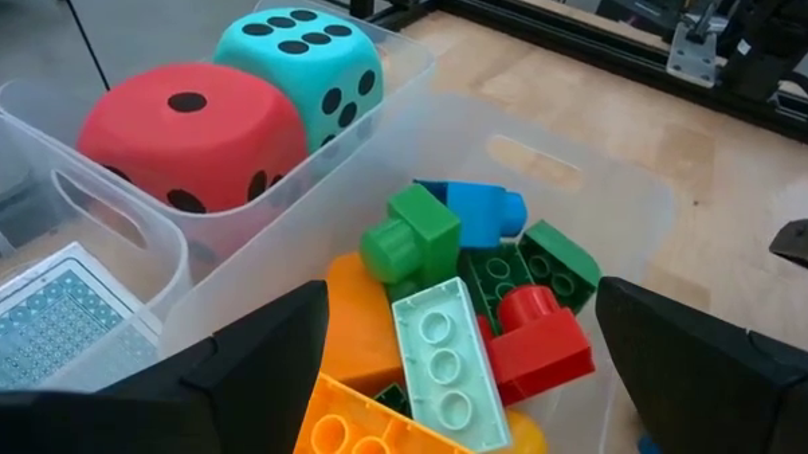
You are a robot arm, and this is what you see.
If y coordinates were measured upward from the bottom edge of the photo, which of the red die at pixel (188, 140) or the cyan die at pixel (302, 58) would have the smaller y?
the red die
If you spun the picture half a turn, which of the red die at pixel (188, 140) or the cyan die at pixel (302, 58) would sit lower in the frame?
the cyan die
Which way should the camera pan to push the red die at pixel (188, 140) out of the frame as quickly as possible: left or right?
right
